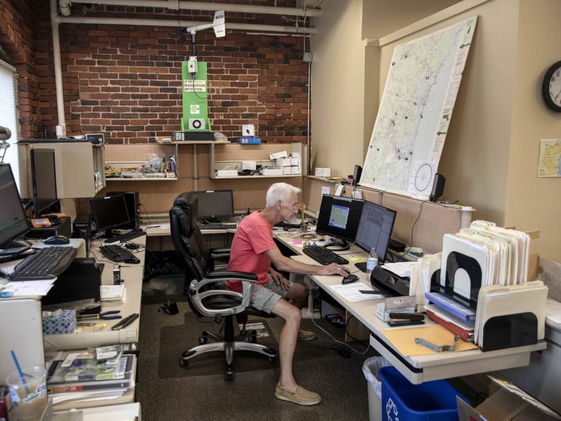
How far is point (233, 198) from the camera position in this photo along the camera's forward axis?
5.16 metres

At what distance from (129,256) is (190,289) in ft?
2.61

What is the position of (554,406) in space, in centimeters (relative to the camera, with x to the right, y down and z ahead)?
(117, 84, 190)

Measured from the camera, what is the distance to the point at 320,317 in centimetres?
380

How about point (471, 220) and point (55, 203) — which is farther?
point (55, 203)

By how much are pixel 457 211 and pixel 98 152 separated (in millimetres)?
3183

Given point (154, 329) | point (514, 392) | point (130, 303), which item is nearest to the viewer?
point (514, 392)

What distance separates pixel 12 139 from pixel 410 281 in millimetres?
3727

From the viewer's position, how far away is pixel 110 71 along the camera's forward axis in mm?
4900

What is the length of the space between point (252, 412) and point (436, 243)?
4.99ft

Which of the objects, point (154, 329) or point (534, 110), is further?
point (154, 329)

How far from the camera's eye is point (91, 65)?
4.84 meters

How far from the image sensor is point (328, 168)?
4799mm

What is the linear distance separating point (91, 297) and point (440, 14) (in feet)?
9.57

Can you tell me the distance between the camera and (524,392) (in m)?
1.70

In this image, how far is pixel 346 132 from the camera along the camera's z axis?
4.44 metres

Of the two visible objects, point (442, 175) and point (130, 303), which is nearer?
point (130, 303)

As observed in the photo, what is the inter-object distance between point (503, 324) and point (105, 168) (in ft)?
13.0

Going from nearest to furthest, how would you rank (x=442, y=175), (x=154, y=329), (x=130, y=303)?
(x=130, y=303) → (x=442, y=175) → (x=154, y=329)

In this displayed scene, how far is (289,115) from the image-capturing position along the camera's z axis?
5.48 metres

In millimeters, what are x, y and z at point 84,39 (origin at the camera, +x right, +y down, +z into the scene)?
(-2169, -1895, 4797)

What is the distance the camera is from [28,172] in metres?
3.01

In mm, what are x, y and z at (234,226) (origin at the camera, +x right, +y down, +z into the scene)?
(-473, 161, 4466)
